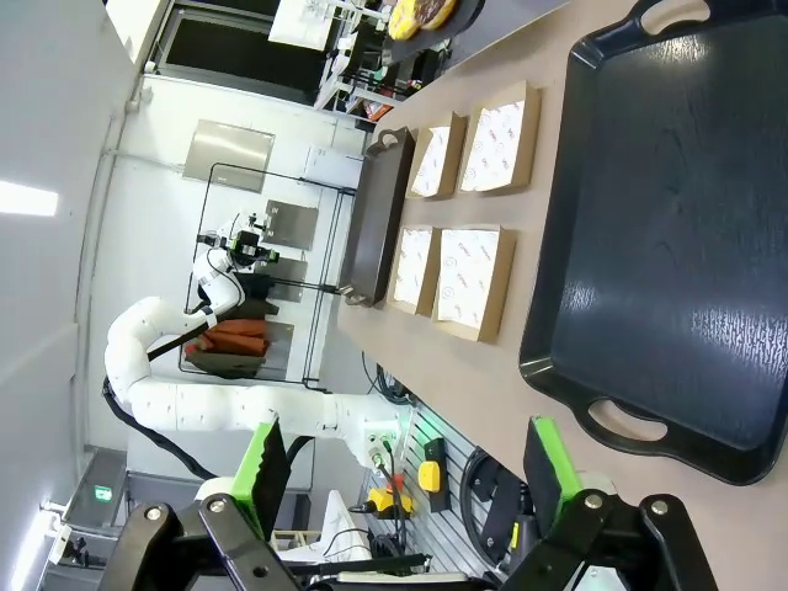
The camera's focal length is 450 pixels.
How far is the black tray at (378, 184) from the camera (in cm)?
107.8
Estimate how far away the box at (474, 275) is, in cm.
58.9
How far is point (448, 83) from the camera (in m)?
0.772
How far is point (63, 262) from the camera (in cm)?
263.1
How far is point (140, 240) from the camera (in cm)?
351.4
